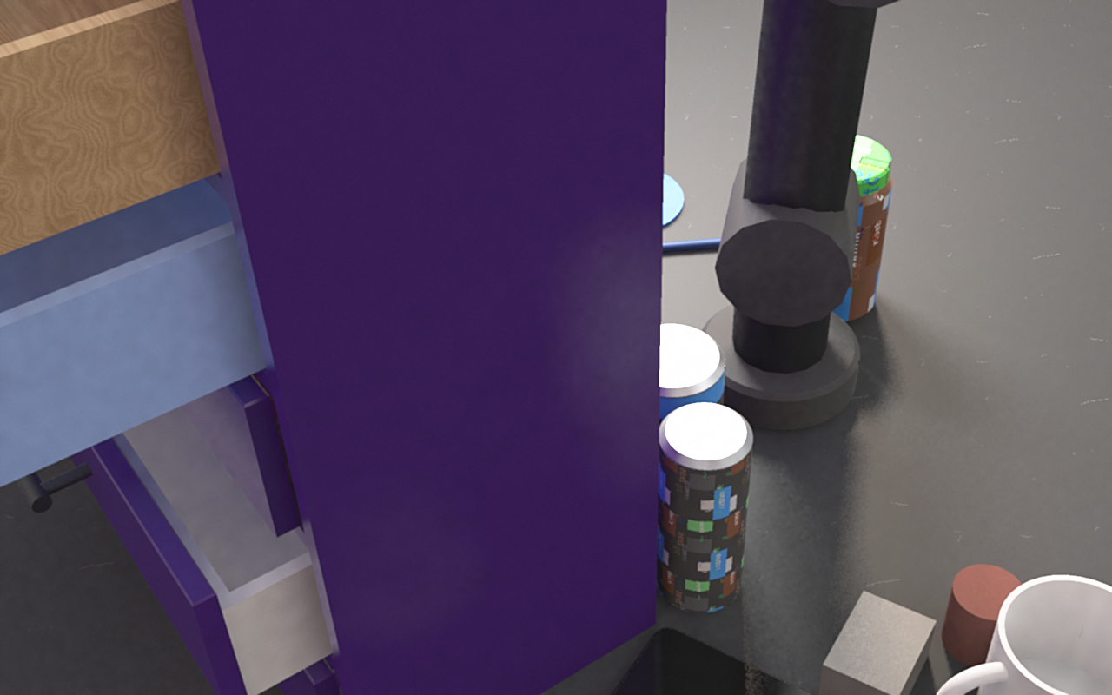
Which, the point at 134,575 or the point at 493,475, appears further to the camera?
the point at 134,575

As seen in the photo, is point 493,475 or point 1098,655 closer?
point 493,475

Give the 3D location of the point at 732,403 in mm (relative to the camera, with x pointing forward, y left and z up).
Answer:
(966, -122, -39)

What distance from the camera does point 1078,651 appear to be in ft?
2.63

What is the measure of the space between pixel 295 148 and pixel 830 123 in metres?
0.42

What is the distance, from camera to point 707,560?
0.82 metres

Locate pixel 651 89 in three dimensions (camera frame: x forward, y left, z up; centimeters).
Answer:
(59.8, -4.1, 11.1)

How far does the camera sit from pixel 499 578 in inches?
28.60

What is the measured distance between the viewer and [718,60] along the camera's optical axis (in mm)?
1353

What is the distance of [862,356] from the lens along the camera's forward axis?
3.361 ft

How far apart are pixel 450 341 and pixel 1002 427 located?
50.5 cm

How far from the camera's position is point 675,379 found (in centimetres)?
83.3

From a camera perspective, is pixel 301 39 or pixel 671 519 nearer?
pixel 301 39

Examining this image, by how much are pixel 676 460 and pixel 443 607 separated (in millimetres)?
154

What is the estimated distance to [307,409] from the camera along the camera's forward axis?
0.58 m

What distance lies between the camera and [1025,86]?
1297mm

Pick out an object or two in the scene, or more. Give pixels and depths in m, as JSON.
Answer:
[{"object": "can", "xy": [702, 506], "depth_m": 0.785}]

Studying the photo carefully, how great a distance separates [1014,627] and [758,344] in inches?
10.23
